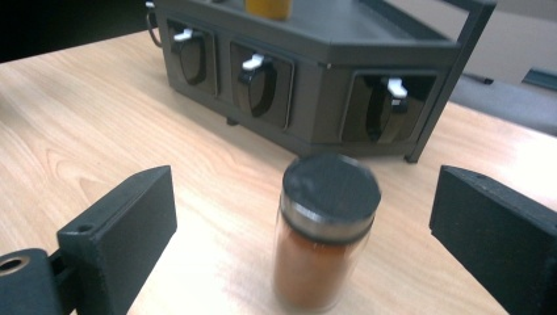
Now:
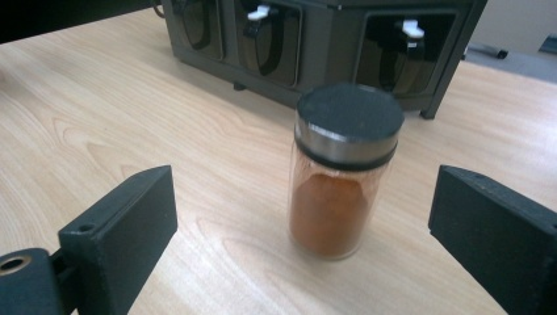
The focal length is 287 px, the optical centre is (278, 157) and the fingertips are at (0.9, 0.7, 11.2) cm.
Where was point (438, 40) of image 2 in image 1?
[420, 96]
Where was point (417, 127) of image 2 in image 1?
[400, 172]
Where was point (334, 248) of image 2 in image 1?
[313, 303]
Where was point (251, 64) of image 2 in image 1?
[244, 107]
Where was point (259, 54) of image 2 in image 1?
[252, 99]
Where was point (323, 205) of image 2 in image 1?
[304, 268]
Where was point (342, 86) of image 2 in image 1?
[326, 158]
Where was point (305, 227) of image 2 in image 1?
[287, 283]
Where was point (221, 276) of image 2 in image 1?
out of view
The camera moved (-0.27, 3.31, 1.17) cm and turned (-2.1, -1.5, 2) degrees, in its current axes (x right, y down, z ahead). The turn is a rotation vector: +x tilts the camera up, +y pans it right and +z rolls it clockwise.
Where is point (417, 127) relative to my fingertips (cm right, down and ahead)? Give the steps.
Same point in image 1: (400, 172)
Lens distortion: small
Corrected for the turn = (400, 172) rotated by (2.1, 1.5, -2) degrees = (409, 157)
Shift in y = 157 - 127 = 30 px
Pixels from centre = 157 - 157 = 0 px
Depth = (focal length * move down - pixels from centre * move ahead) / shift = (287 * 3.31 - 0 * 1.17) / 30 = (949.97 - 0) / 30 = 949.97 / 30 = 31.7 cm
Right of the camera = (x - centre x) * depth / focal length = (417 - 278) * 31.7 / 287 = 15.4 cm
Down from the camera = (y - centre y) * depth / focal length = (127 - 157) * 31.7 / 287 = -3.3 cm
Offset = (right, down, depth) - fingertips = (15.4, -3.3, 31.7) - (0.9, 0.7, 11.2) = (14.5, -4.0, 20.5) cm
Between the fingers? no
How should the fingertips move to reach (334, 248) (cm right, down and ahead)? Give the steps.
Same point in image 1: (313, 303)
Lens distortion: small
Corrected for the turn = (313, 303) rotated by (2.1, 1.5, -2) degrees = (325, 289)
Shift in y = 289 - 248 = 41 px
Pixels from centre = 289 - 157 = 132 px
Depth = (focal length * move down - pixels from centre * move ahead) / shift = (287 * 3.31 - 132 * 1.17) / 41 = (949.97 - 154.44) / 41 = 795.53 / 41 = 19.4 cm
Right of the camera = (x - centre x) * depth / focal length = (334 - 278) * 19.4 / 287 = 3.8 cm
Down from the camera = (y - centre y) * depth / focal length = (248 - 157) * 19.4 / 287 = 6.2 cm
Offset = (right, down, depth) - fingertips = (3.8, 6.2, 19.4) - (0.9, 0.7, 11.2) = (2.9, 5.5, 8.2) cm
Between the fingers? no
